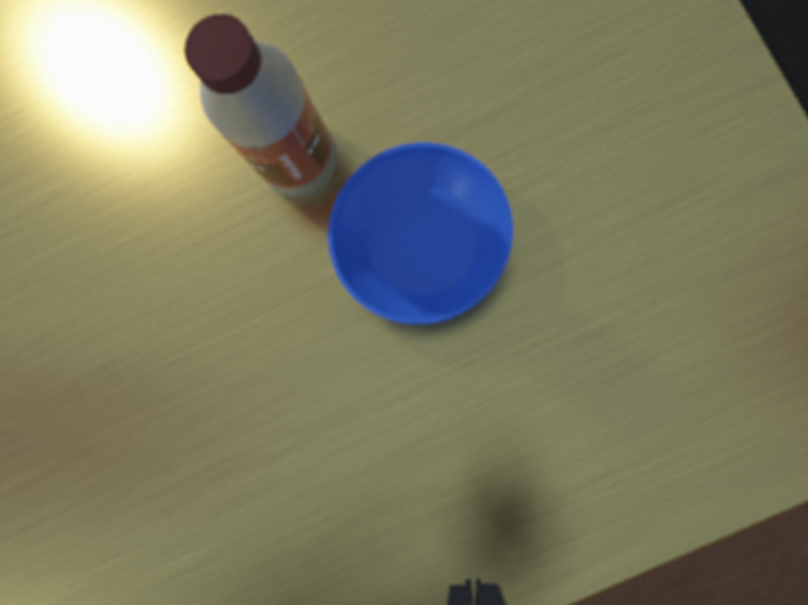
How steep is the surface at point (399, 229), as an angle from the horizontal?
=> approximately 0°
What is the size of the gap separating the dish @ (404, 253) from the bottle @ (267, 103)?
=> approximately 1.7 cm
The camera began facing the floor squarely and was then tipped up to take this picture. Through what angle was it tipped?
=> approximately 13°
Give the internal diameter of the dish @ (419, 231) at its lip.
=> approximately 9.7 cm
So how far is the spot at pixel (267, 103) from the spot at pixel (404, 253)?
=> approximately 11.7 cm
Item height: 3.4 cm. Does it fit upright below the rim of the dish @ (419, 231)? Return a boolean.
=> false
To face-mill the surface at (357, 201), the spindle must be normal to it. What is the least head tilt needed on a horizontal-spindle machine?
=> approximately 43°
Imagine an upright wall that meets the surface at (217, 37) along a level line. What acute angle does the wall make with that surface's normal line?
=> approximately 0°
